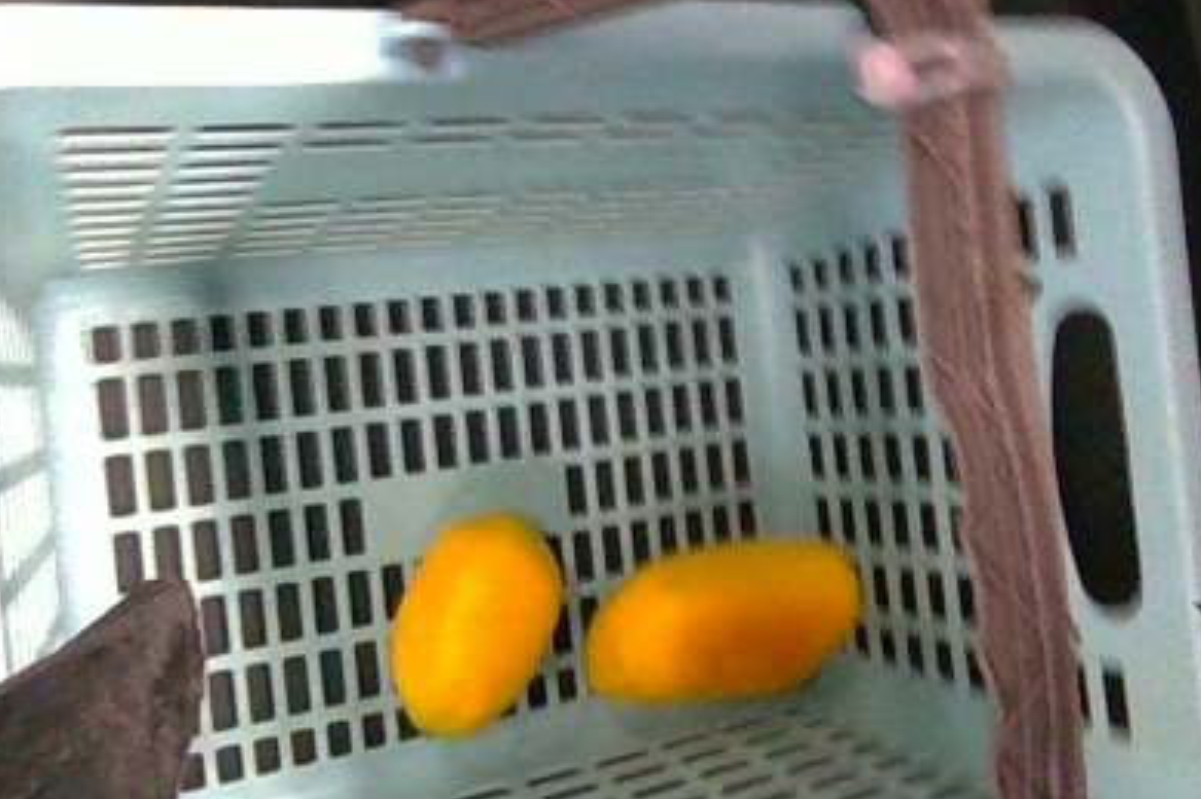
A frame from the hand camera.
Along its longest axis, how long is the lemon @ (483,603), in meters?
Roughly 0.082 m at its longest.
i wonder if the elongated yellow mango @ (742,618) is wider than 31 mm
Yep.
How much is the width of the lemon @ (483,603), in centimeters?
Somewhere near 5.6 cm.
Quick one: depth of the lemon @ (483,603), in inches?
It's about 17.3 in away.
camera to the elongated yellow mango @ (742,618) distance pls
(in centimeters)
Close to 48.6 cm.
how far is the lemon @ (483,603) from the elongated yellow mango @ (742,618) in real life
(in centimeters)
About 11.0 cm apart.
